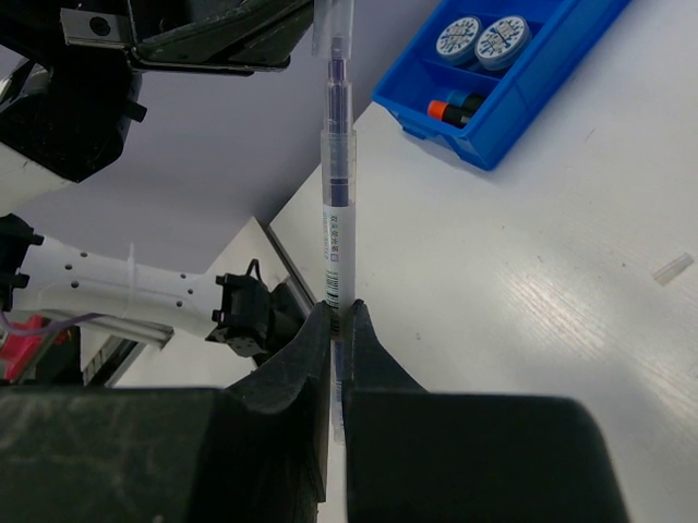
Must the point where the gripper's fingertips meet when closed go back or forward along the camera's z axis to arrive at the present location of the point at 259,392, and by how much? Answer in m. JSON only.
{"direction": "back", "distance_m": 0.076}

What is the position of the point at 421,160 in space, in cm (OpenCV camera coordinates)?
(9.0, -14.0, 61.4)

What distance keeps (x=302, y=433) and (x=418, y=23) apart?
32.73 inches

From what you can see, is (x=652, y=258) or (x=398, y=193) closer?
(x=652, y=258)

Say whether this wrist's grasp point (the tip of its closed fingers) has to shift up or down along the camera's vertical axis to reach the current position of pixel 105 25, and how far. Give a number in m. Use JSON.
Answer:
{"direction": "up", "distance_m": 0.099}

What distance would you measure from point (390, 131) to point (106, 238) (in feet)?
1.660

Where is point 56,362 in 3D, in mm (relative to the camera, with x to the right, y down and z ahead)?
(-1056, 363, 1477)

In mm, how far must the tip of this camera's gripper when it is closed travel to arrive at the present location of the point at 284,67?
102

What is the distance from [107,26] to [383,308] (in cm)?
44.5

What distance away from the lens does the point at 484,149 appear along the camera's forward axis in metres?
0.501

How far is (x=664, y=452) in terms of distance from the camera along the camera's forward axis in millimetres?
326

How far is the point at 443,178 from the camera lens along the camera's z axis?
1.886 ft

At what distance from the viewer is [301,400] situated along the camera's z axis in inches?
2.72

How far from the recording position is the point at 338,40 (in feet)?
0.367

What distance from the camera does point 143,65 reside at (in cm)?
15.5

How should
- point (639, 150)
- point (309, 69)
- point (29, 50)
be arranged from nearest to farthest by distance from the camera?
point (29, 50) < point (639, 150) < point (309, 69)

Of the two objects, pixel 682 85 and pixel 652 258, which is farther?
pixel 682 85

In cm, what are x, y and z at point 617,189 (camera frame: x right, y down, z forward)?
(26.1, -7.0, 42.8)

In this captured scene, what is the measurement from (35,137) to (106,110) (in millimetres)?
43

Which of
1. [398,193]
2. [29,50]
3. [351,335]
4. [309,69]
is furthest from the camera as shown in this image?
[309,69]

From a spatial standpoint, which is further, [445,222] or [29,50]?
[445,222]

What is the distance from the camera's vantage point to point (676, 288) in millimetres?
364

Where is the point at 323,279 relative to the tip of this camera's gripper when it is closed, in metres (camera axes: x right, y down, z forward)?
(-0.047, 0.012, 0.491)

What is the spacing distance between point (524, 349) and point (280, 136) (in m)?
0.540

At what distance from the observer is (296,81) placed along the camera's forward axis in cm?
71.2

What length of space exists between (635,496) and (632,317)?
0.143m

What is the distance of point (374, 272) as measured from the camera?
58.3cm
